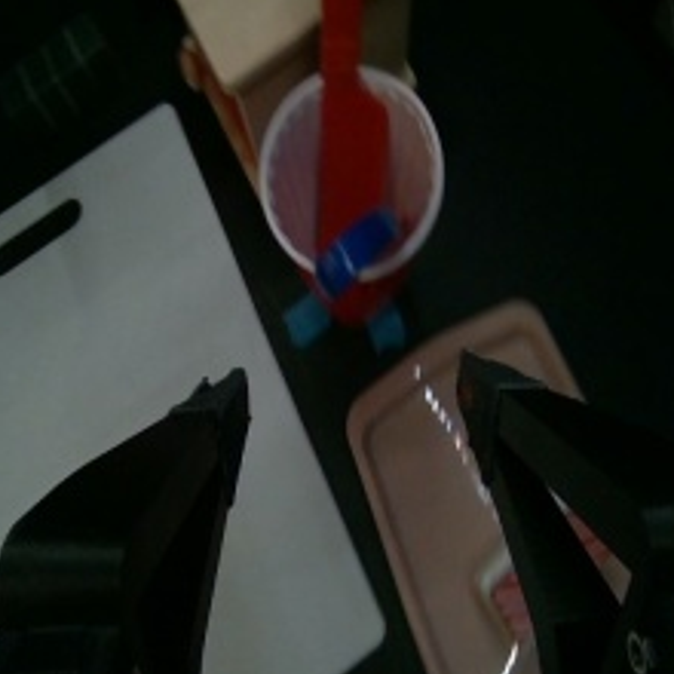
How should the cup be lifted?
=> Gently by its sides, kept upright
Need depth of the plate at [436, 488] from the camera.
=> ~31 centimeters.
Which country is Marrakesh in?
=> Marrakesh is in Morocco.
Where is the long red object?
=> The long red object is standing in the cup.
Could you estimate how far the point at [549, 170] is from the camera?
=> ~37 centimeters.
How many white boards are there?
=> There is one white board.
Which lies at a shorter distance from the camera: the point at [353, 47] or the spot at [503, 586]?
=> The point at [353, 47].
How distant is the spot at [503, 586] from the plate at [436, 488]?
=> ~6 centimeters.
